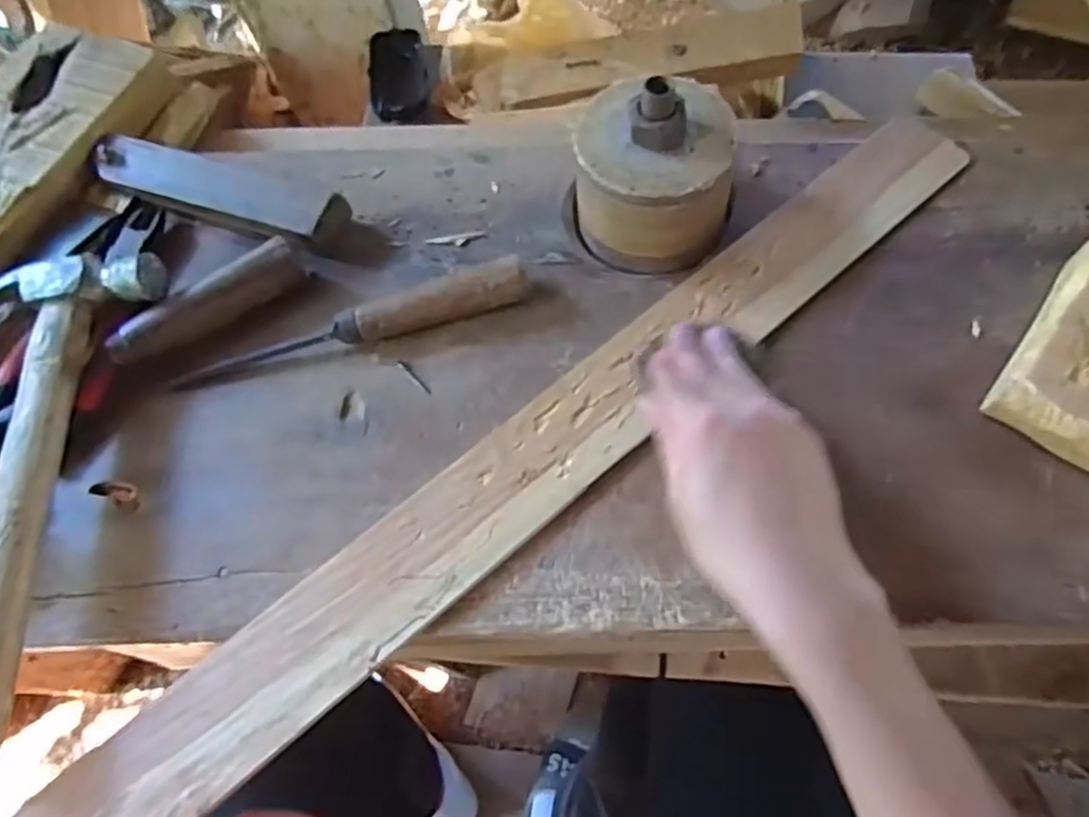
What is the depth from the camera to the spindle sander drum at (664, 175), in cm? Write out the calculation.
Opposite edges: (653, 75), (653, 274)
Actual size across the line of sight ~ 12.8 cm
Size in pixels = 274 - 75 = 199 px
Focal length ~ 700 px
Distance = focal length * actual size / size in pixels = 700 * 12.8 / 199 = 45.0 cm
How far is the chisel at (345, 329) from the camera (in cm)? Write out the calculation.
Opposite edges: (167, 385), (527, 274)
Actual size across the line of sight ~ 23.7 cm
Size in pixels = sqrt((527 - 167)**2 + (385 - 274)**2) = 377 px
Distance = focal length * actual size / size in pixels = 700 * 23.7 / 377 = 44.0 cm
